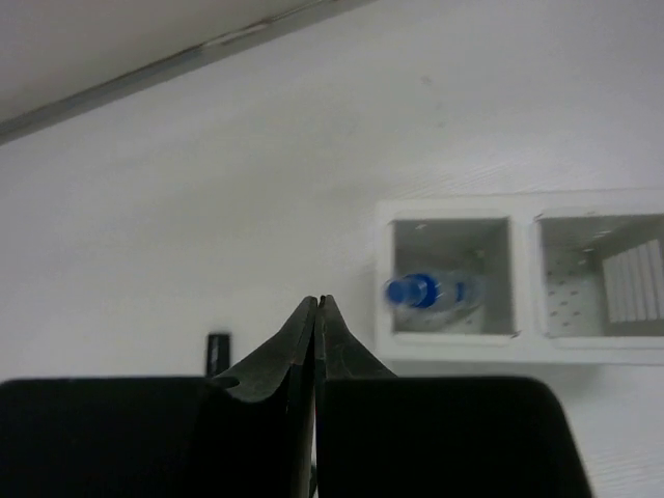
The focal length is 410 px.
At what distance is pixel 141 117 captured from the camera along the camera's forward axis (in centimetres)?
48.1

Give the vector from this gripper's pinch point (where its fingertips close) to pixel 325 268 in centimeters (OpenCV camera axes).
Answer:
(-0.3, -0.3, 25.5)

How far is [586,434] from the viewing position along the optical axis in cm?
33.7

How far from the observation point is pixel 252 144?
0.445m

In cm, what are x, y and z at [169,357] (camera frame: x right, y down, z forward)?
(-16.8, 10.7, 41.6)

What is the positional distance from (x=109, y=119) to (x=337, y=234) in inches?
12.58

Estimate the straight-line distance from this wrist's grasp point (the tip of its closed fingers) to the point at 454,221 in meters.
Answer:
0.148

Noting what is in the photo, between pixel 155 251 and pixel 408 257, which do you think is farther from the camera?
pixel 155 251

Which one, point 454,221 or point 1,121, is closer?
point 454,221

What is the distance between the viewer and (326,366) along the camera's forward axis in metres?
0.083

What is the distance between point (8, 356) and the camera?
45.2cm

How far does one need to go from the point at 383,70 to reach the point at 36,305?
464 mm

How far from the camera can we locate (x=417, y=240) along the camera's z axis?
1.004 ft

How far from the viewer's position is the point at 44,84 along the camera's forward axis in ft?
1.592

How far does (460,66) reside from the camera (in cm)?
41.9

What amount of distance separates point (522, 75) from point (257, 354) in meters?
0.424

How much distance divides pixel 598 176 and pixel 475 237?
0.173 metres

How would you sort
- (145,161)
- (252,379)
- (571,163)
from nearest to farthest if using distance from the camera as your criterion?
(252,379), (571,163), (145,161)

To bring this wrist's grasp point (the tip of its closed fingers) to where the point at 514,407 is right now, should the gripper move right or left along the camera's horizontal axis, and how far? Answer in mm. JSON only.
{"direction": "right", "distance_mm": 19}

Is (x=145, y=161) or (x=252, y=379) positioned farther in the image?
(x=145, y=161)

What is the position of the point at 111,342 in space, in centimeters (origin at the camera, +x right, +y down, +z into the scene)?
(-23.6, 9.6, 43.1)

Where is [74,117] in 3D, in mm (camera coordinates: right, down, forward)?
(-321, -166, 500)

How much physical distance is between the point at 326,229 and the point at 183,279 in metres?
0.160

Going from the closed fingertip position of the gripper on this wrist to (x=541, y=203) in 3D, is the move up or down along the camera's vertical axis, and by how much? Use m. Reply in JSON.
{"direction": "up", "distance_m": 0.049}

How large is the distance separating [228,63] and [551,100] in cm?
35.0

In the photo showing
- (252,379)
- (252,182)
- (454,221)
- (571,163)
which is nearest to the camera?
(252,379)

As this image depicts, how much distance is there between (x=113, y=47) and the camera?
46.3 centimetres
